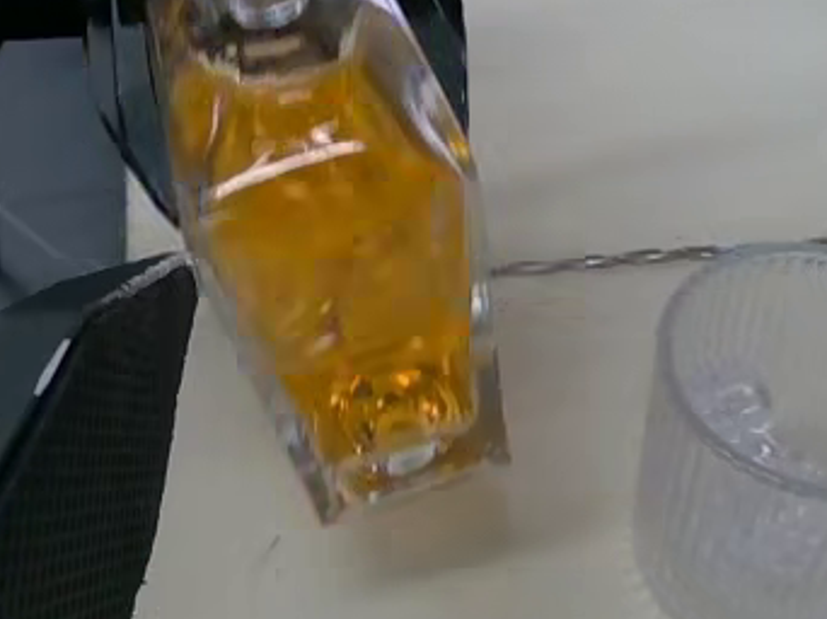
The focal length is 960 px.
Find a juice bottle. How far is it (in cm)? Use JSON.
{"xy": [325, 184], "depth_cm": 16.0}
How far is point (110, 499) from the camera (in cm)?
7.8
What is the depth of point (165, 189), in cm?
19.7
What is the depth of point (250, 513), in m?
0.29
